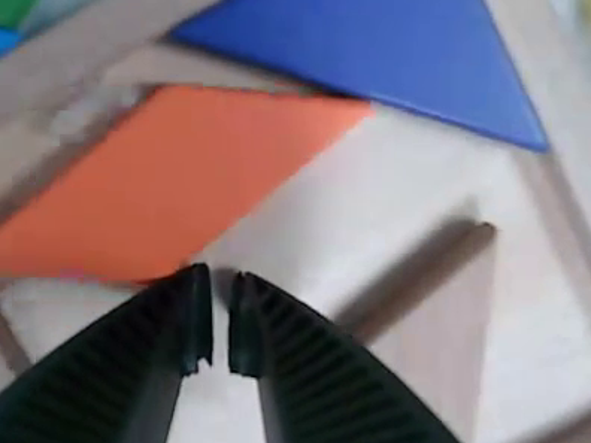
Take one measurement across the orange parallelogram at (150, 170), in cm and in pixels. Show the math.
Physical span ~ 2.6 cm
Opposite edges: (114, 125), (207, 243)
Apparent span = sqrt((207 - 114)**2 + (243 - 125)**2) = 150 px
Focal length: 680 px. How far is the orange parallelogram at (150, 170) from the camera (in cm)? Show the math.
Distance = focal length * physical span / apparent span = 680 * 2.6 / 150 = 11.8 cm
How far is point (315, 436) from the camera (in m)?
0.08
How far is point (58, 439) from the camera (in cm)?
8.4
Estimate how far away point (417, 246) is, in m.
0.13
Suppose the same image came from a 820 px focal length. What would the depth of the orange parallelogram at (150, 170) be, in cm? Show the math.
Distance = focal length * physical span / apparent span = 820 * 2.6 / 150 = 14.2 cm
